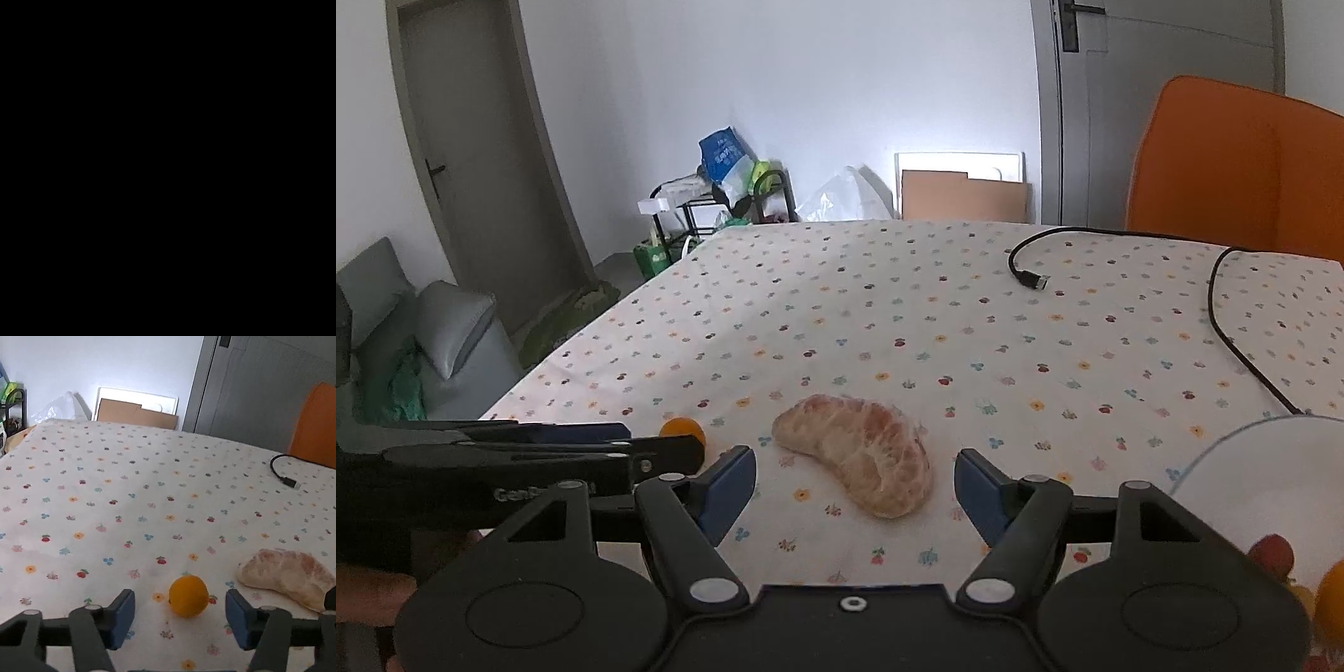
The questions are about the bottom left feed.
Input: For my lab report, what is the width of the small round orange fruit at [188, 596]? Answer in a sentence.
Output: That'd be about 2.5 cm.
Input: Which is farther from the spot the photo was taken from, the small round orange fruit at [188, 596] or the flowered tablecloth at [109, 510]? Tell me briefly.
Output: Looks like the flowered tablecloth.
